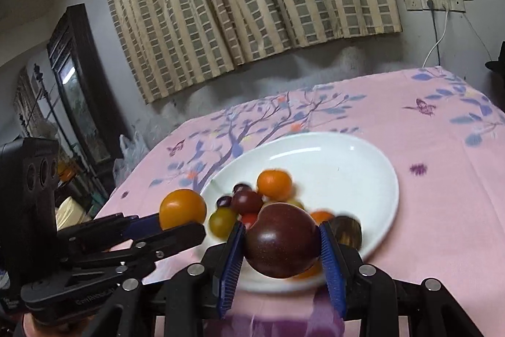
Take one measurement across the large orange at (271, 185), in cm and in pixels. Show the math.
True size ≈ 4.3 cm
Opposite edges: (257, 185), (292, 185)
Size in pixels = 292 - 257 = 35 px
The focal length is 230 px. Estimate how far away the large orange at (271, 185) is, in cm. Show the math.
Depth = focal length · true size / size in pixels = 230 · 4.3 / 35 = 28.3 cm
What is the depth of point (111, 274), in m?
0.086
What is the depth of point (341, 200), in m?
0.264
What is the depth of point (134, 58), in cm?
101.5
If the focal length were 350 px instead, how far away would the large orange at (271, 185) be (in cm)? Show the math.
Depth = focal length · true size / size in pixels = 350 · 4.3 / 35 = 43.0 cm
